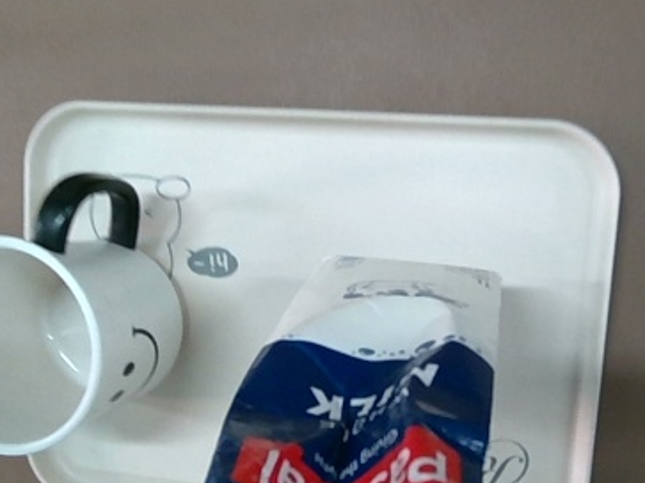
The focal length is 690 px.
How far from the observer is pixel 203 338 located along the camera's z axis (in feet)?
1.228

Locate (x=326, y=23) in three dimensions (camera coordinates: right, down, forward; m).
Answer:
(0.003, -0.108, 0.353)

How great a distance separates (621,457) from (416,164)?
0.177 meters

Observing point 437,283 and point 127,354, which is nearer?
point 437,283

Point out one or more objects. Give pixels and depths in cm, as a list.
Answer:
- tray (533, 222): 32.4 cm

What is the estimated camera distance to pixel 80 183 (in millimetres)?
319

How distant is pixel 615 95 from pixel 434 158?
90 mm

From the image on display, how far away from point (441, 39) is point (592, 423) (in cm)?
20.1

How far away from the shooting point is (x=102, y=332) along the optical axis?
0.295m

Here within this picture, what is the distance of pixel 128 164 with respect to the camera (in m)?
0.383

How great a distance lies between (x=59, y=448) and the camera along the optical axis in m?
0.400

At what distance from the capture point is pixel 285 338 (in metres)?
0.158

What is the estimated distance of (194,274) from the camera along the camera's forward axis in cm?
37.5

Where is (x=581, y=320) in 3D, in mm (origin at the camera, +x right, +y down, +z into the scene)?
(125, 38, 318)

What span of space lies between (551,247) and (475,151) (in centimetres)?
5.9

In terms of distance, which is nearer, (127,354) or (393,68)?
(127,354)

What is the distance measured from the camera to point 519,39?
32.8cm

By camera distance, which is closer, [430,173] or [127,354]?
[127,354]
